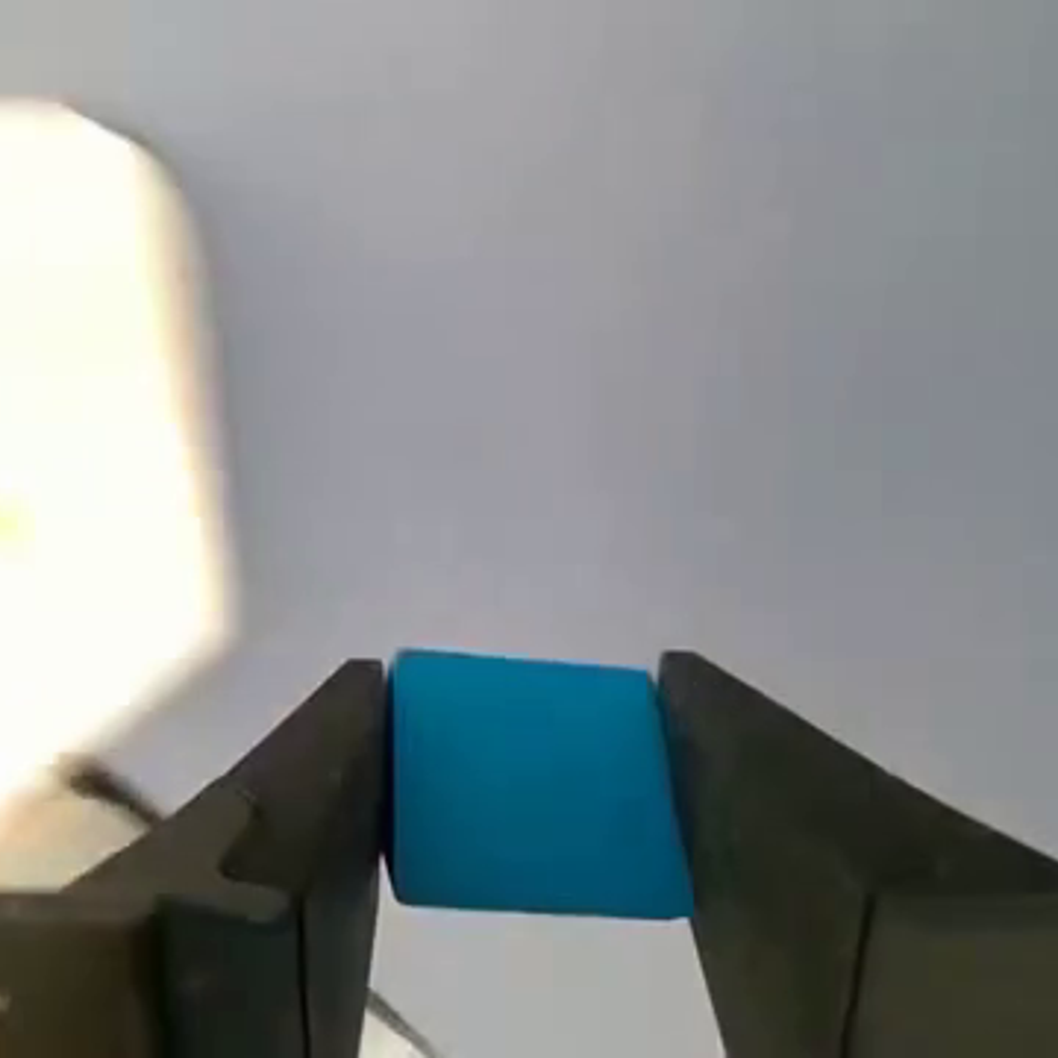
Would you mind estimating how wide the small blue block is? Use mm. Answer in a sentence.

The small blue block is approximately 26 millimeters in width.

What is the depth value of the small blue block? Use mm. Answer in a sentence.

From where the picture was taken, the small blue block is about 90 millimeters away.

